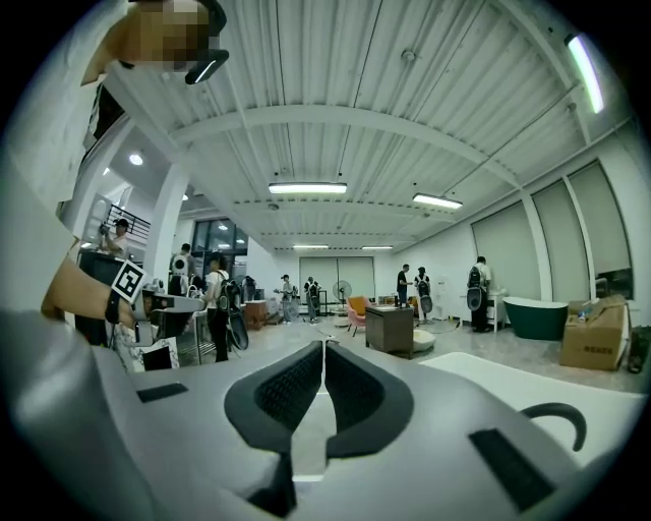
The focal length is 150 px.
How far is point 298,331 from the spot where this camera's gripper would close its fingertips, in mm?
4159

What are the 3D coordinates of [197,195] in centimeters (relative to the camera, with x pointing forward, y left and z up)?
(491.9, 520.2, 281.0)

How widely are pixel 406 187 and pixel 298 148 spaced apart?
213.2 cm

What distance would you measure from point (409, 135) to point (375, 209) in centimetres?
193.2

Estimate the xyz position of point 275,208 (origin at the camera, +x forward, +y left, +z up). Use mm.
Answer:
(2651, 911, 1034)

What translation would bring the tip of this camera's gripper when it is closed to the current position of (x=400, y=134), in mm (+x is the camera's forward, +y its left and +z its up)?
(1406, -983, 1727)

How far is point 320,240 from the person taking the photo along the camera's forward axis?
5.277 metres

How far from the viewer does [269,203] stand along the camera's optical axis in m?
3.025

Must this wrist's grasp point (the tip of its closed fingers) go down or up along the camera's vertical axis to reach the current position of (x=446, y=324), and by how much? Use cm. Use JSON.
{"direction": "down", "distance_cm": 158.4}

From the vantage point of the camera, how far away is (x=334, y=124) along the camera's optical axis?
1450 millimetres

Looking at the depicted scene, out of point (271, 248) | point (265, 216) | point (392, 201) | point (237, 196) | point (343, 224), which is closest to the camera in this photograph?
point (237, 196)

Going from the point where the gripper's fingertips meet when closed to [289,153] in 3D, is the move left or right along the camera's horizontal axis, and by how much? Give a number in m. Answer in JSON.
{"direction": "left", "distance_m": 0.490}

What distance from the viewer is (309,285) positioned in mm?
5116

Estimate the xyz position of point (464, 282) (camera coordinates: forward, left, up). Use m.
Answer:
(3.418, -3.928, -0.509)

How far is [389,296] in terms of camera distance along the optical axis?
5.891m

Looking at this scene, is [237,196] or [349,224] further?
[349,224]

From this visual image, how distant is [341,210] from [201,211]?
694.6cm

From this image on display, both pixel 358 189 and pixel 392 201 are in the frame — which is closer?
pixel 358 189

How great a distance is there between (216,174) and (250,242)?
4.510 meters

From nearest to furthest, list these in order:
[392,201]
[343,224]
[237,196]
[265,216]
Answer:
[237,196] < [392,201] < [265,216] < [343,224]

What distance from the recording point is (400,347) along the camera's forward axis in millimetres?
1886

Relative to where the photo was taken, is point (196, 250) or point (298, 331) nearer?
point (298, 331)

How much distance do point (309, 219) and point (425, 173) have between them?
2856 mm

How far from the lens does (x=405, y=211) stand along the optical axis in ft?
10.844

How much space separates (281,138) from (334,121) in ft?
2.493

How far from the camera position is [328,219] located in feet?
13.202

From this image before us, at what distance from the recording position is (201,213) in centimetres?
613.0
